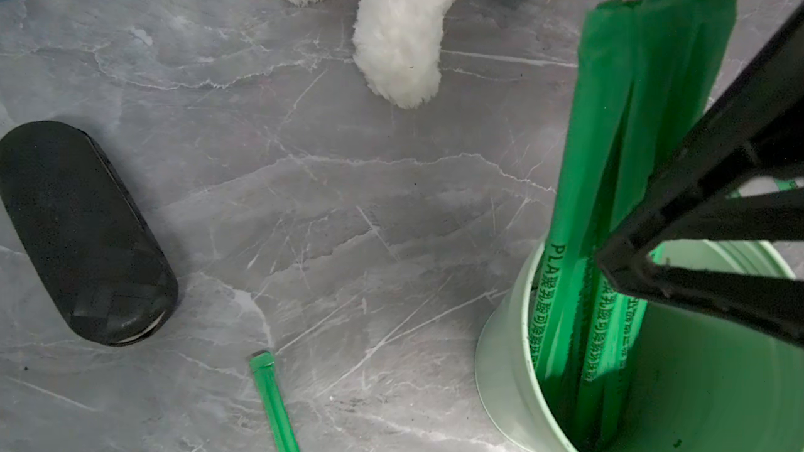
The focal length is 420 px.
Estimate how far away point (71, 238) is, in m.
0.256
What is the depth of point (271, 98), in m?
0.333
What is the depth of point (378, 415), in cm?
27.3
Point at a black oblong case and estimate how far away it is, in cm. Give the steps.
Location: (85, 235)
Endpoints: (21, 125), (143, 338)
Size in pixels = sqrt((143 - 21)^2 + (338 - 125)^2) = 245 px
Real size ≈ 16.5 cm
Distance = focal length * real size / size in pixels = 420 * 16.5 / 245 = 28.3 cm
